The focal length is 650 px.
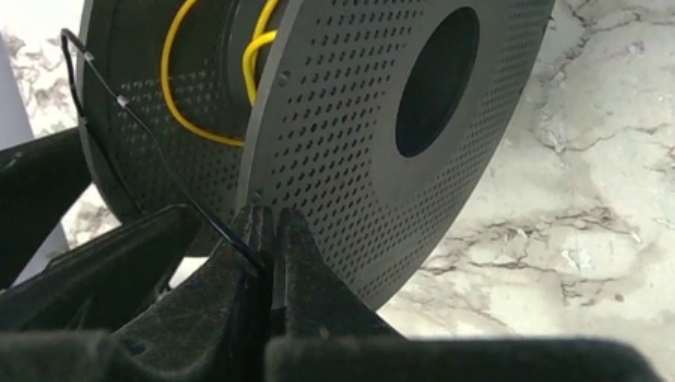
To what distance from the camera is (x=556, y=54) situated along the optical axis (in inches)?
11.73

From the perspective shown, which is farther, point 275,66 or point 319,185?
point 319,185

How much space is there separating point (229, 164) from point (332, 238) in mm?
69

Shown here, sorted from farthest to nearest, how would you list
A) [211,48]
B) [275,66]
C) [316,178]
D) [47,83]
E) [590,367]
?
[47,83] > [211,48] > [316,178] > [275,66] > [590,367]

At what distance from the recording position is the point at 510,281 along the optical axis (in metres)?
0.364

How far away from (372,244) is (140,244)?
0.224 ft

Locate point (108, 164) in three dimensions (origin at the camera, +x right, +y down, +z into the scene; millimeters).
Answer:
(-71, -8, 198)

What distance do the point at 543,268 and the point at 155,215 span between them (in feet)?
0.753

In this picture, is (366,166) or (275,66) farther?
(366,166)

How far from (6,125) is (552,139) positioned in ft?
1.829

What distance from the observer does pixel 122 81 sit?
0.623 feet

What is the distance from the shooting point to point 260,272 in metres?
0.106

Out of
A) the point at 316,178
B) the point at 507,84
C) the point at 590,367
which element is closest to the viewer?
the point at 590,367

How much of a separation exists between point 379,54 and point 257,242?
2.58 inches

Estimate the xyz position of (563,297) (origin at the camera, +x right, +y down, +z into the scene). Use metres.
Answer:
(0.116, 0.054, 0.348)

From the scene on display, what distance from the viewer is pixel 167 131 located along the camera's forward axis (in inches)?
8.26

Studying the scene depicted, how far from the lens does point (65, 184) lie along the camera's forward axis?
0.697 ft

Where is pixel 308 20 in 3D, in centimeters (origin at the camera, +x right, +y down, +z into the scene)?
(-0.6, -3.6, 13.7)

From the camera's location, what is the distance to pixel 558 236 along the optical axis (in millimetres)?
335

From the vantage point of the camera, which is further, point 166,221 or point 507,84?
point 507,84

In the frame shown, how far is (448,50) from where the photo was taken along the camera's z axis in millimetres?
204

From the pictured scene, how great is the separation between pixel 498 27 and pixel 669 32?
9.9 centimetres

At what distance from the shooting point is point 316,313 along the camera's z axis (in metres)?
0.087
